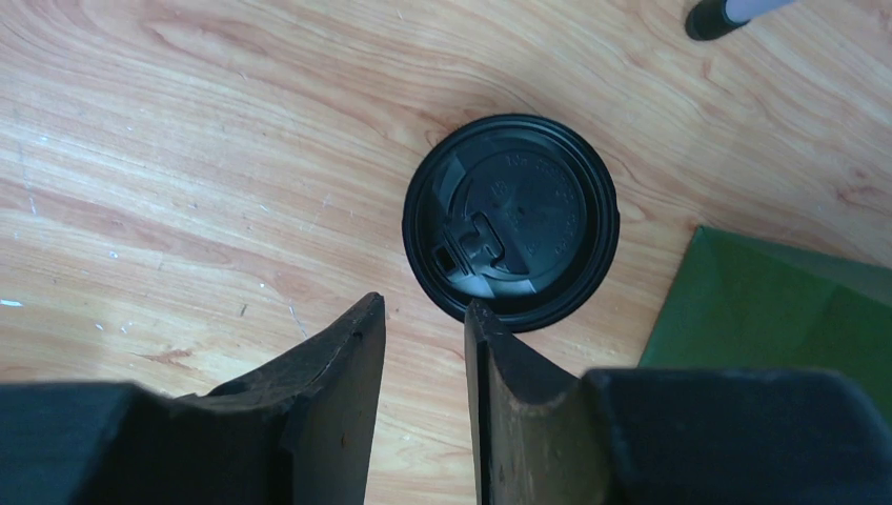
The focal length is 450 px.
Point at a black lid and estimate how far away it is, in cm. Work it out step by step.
Pixel: (512, 213)
Opposite edges: (407, 197), (615, 244)
Span in pixels = sqrt((615 - 407)^2 + (244 - 197)^2) = 213 px
Actual span ≈ 9.1 cm
Distance = focal length * actual span / span in pixels = 450 * 9.1 / 213 = 19.2 cm
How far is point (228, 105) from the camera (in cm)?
20.1
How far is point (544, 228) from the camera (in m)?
0.20
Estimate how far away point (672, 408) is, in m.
0.03
